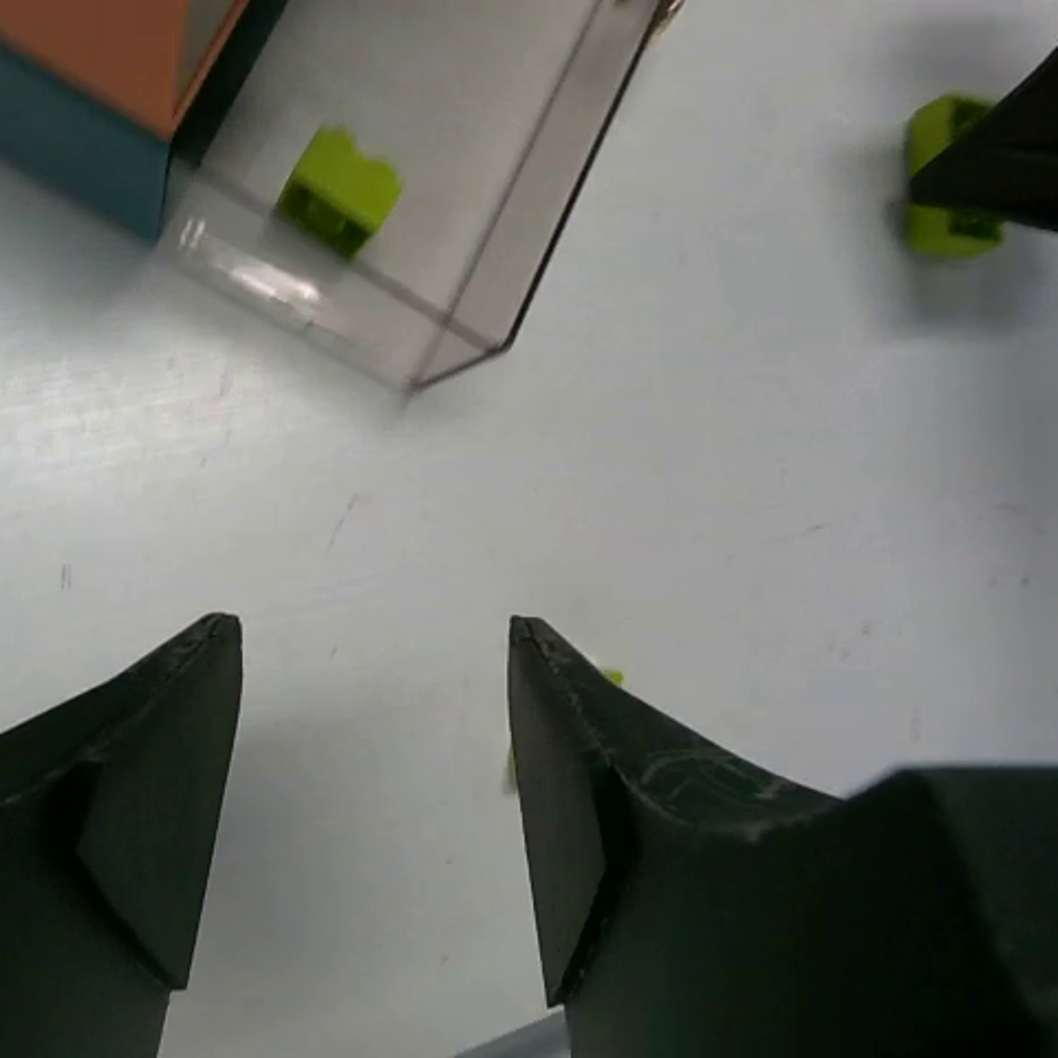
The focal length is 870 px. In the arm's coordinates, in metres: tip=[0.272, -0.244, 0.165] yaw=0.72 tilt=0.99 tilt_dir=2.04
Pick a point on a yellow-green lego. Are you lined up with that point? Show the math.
Yellow-green lego: at (342, 192)
Where the gripper would land, going straight down: (228, 613)
Offset right in the picture ~ 0.026 m
Offset up in the picture ~ 0.131 m
Picture right, in the arm's axes = (cos(yaw), sin(yaw)) = (cos(0.72), sin(0.72)) = (0.752, 0.659)
Picture up, in the arm's axes = (-sin(yaw), cos(yaw)) = (-0.659, 0.752)
Move = offset right * picture right + offset up * picture up = 0.026 * (0.752, 0.659) + 0.131 * (-0.659, 0.752) = (-0.067, 0.116) m
Goal = tip + move = (0.272, -0.244) + (-0.067, 0.116) = (0.205, -0.128) m
Distance to move = sqrt((-0.067)**2 + 0.116**2) = 0.134 m
Lined up (within 0.02 m)? 0.134 >= 0.02, so no
